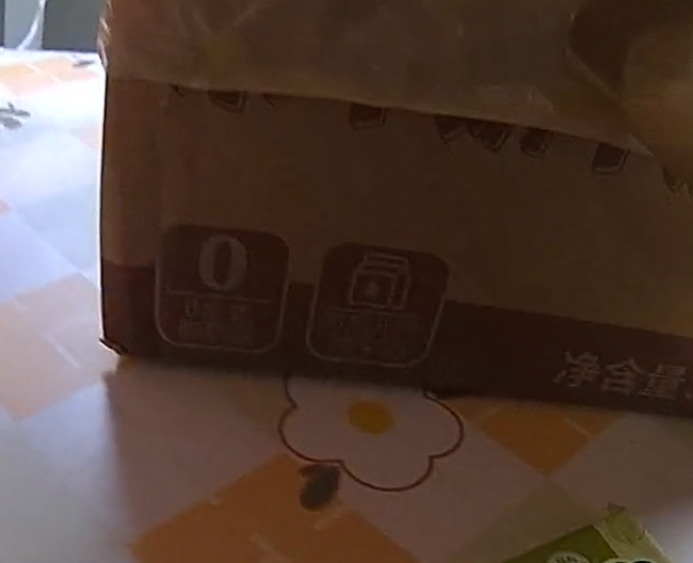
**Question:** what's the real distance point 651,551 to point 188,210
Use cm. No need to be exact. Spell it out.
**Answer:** Fifteen centimetres.

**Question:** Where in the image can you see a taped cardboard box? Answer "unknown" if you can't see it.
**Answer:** 492,42

